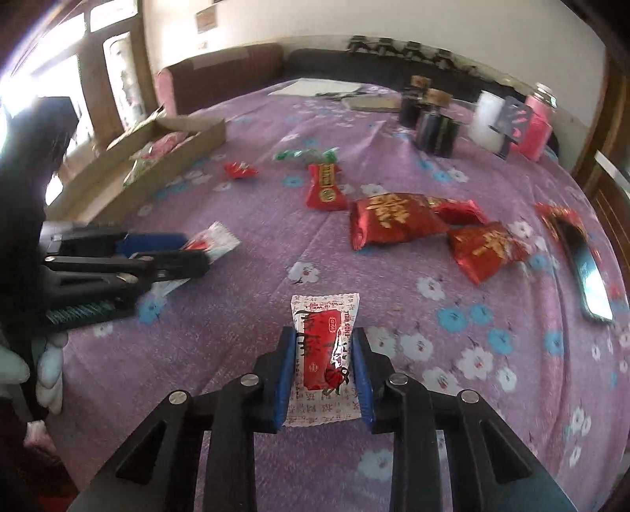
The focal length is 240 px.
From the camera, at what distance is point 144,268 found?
0.097 meters

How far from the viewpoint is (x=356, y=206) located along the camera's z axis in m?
0.192

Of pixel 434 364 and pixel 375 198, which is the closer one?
pixel 434 364

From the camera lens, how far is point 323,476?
0.087m

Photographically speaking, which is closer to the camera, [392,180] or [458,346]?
[458,346]

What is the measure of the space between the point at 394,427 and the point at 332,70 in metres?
1.711

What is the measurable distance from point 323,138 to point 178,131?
0.849 ft

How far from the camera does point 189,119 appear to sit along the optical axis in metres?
0.290

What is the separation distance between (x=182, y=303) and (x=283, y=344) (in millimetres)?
91

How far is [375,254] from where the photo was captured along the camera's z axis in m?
0.174

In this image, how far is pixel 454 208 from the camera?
18.7 centimetres

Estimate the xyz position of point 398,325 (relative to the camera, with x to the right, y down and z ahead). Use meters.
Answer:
(0.047, 0.033, 0.141)

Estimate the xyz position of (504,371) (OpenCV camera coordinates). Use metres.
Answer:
(0.120, 0.066, 0.115)

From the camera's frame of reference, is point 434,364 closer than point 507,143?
Yes

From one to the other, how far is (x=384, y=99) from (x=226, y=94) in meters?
1.260

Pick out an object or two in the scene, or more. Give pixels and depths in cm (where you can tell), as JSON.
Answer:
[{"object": "cardboard box", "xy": [165, 157], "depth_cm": 21.3}, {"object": "green-wrapped candy", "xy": [305, 154], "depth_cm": 23.7}, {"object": "small red candy", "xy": [238, 169], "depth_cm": 21.8}, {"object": "phone", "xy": [586, 268]}, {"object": "red bar", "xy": [324, 187], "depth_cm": 20.4}]

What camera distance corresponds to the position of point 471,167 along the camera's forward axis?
260 millimetres

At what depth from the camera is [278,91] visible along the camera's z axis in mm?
486
